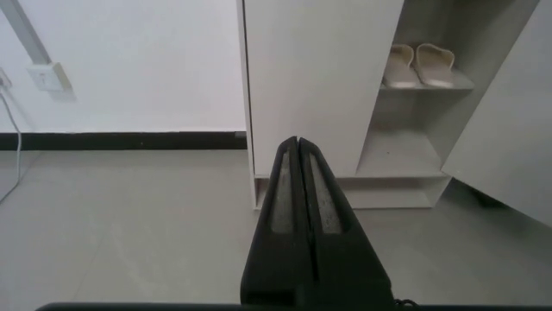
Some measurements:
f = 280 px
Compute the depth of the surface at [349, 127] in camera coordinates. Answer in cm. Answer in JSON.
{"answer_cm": 58.8}
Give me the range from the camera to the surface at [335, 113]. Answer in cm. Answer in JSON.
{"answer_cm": 56.4}
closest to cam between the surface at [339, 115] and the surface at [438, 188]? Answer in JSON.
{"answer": "surface at [339, 115]"}
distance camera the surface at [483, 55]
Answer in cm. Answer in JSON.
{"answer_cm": 58.1}
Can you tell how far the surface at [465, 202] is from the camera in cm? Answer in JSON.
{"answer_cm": 82.5}
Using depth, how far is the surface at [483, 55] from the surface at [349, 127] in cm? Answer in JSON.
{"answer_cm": 31.7}
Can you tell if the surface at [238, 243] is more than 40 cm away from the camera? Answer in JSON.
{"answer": true}
